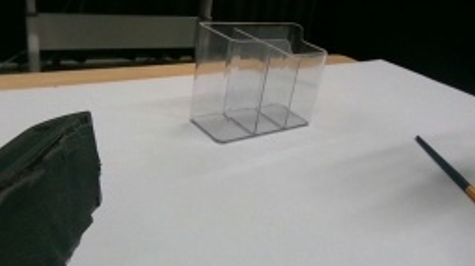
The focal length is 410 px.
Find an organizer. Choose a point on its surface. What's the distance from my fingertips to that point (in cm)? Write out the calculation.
Where the fingertips would meet: pixel (289, 142), depth ≈ 11.4 cm
Organizer: pixel (259, 67), depth ≈ 37.6 cm
Ahead = object depth − fingertip depth = 37.6 − 11.4 = 26.2 cm
Right of the fingertips ≈ -0.5 cm
Down from the fingertips ≈ -5.2 cm
Distance = √(ahead² + right² + down²) = √(26.2² + (-0.5)² + (-5.2)²) = 26.7 cm
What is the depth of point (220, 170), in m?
0.34
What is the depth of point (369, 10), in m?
1.53
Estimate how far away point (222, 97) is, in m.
0.37
